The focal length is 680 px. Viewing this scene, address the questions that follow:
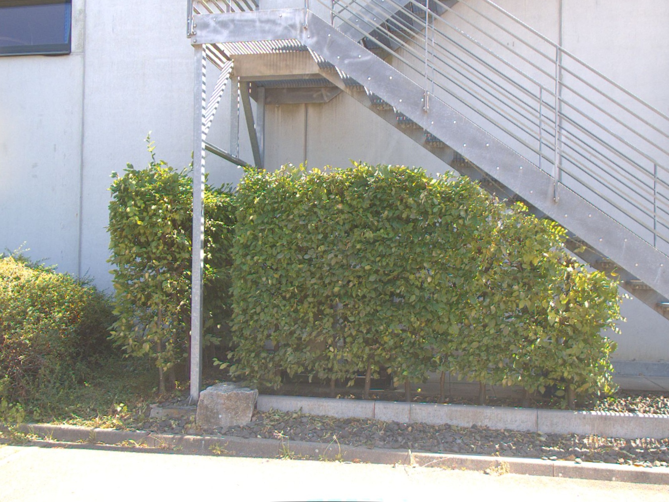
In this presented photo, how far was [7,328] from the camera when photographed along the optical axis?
5825 millimetres

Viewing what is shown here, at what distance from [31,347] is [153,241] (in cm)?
139

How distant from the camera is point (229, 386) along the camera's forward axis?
5.80 meters

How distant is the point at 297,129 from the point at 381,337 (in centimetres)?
310

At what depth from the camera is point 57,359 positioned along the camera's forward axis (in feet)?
19.7

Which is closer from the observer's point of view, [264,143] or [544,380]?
[544,380]

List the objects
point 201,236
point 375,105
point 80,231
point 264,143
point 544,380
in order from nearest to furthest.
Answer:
1. point 544,380
2. point 201,236
3. point 375,105
4. point 264,143
5. point 80,231

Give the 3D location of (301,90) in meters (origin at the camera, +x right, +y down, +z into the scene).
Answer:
(-0.39, -1.80, 7.94)

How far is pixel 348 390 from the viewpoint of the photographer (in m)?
6.20

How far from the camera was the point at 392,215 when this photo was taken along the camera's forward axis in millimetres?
5508

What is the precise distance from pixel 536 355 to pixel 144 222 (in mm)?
3427

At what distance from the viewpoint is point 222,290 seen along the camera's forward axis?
6.71 m

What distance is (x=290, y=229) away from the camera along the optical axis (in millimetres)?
5571

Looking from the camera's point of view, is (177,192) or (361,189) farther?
(177,192)

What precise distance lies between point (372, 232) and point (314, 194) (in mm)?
583

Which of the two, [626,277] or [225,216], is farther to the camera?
[225,216]

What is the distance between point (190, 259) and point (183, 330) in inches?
56.3

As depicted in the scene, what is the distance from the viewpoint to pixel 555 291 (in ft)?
17.2

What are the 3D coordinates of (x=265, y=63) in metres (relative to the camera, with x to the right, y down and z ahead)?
(-0.70, -1.80, 6.80)

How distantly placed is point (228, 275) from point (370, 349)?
1.63m

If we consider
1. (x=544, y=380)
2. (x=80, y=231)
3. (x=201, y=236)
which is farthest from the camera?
(x=80, y=231)

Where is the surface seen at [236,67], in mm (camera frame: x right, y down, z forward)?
(-997, -1772, 6813)

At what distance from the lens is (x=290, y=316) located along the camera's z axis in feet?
18.3
